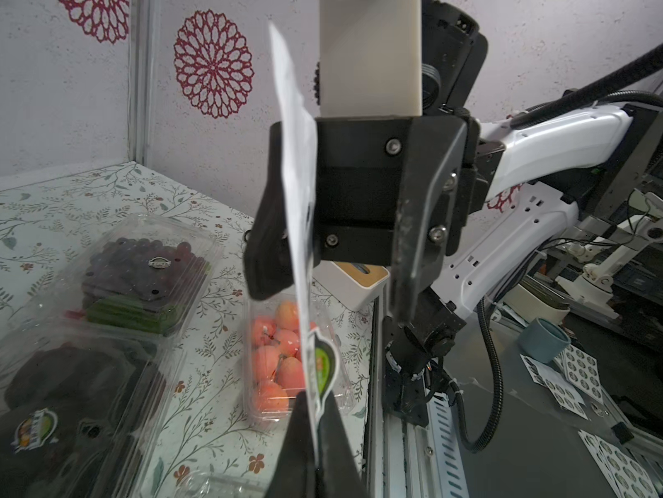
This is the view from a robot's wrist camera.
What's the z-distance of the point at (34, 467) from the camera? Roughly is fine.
18 centimetres
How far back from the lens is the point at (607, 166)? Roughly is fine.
31 centimetres
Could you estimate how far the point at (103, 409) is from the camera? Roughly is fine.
22 centimetres
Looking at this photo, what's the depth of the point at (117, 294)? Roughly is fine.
30 centimetres
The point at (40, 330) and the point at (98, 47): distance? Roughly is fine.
57 centimetres
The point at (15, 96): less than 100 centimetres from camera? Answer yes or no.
yes
